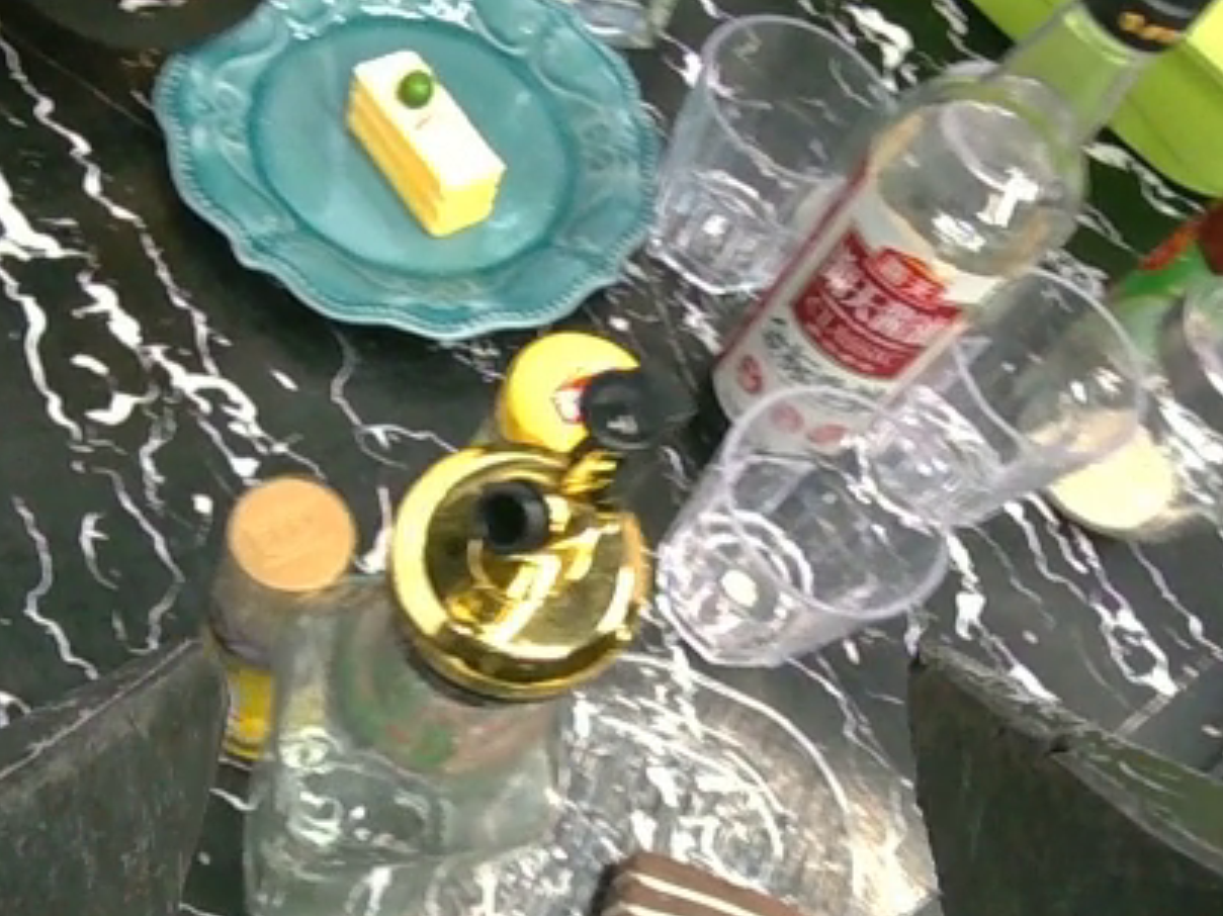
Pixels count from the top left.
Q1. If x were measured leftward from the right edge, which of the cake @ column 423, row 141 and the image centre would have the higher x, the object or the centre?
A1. The object.

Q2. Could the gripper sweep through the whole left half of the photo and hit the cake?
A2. Yes.

